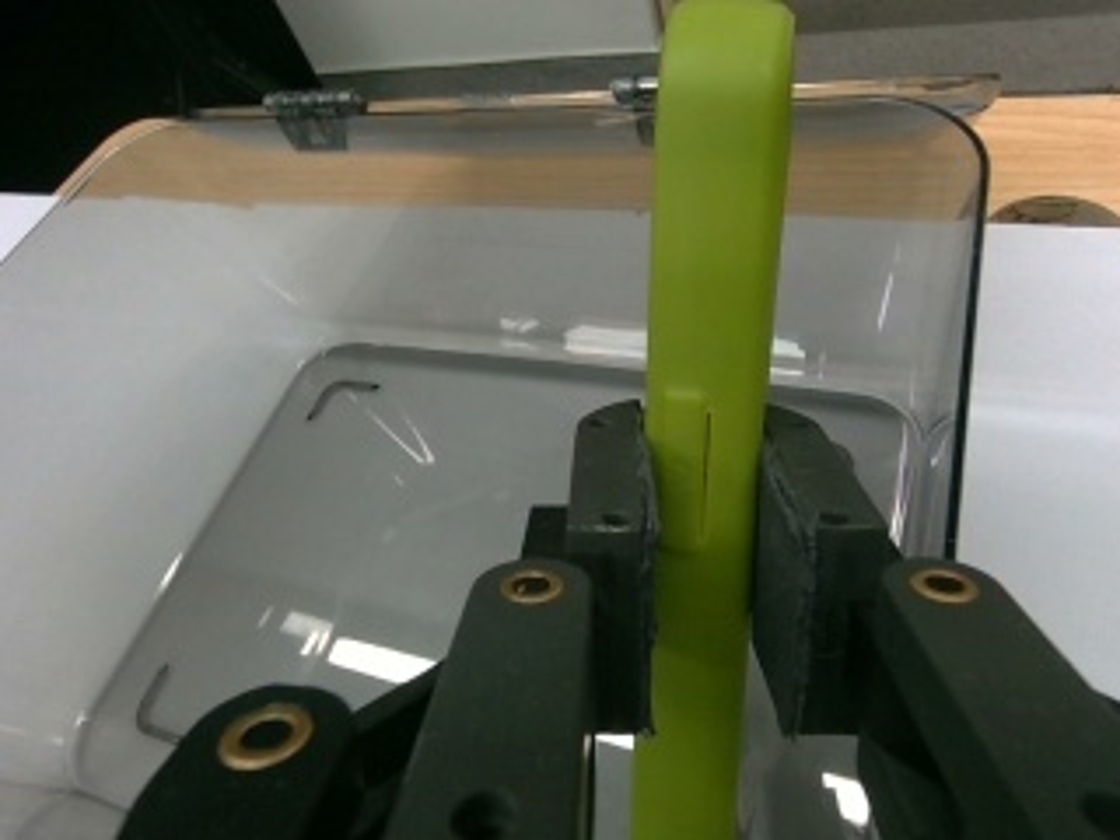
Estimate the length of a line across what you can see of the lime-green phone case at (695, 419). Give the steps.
Physical span: about 1.4 cm
Edge pixels: (646, 417), (761, 422)
Span in the image = sqrt((761 - 646)^2 + (422 - 417)^2) = 115 px
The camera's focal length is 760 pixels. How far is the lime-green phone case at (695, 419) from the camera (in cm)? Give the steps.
Depth = focal length * physical span / span in the image = 760 * 1.4 / 115 = 9.3 cm
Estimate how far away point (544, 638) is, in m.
0.06
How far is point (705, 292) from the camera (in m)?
0.08
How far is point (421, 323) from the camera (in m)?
0.29
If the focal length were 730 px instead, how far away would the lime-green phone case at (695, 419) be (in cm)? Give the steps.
Depth = focal length * physical span / span in the image = 730 * 1.4 / 115 = 8.9 cm
